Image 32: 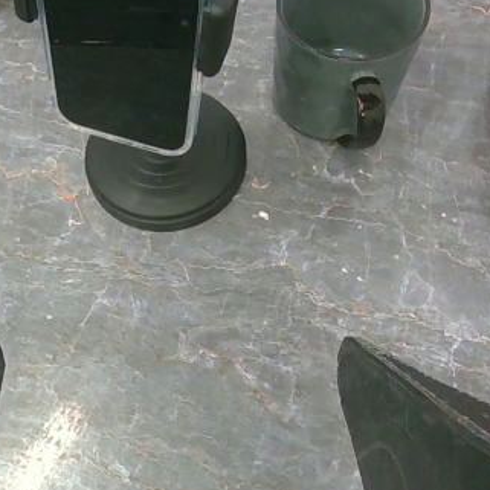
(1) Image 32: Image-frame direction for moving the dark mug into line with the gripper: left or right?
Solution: left
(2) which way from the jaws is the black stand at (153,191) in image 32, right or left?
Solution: left
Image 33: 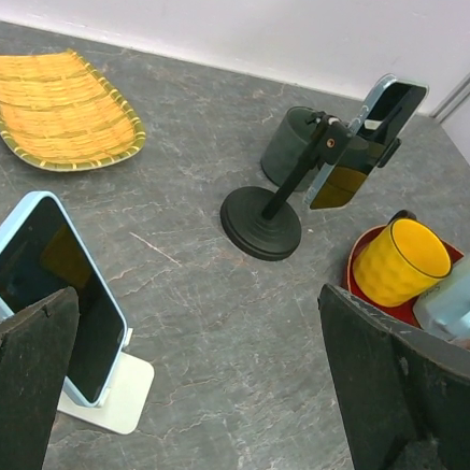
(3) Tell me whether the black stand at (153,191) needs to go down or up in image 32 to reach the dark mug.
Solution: up
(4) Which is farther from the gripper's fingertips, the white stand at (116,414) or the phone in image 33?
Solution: the phone
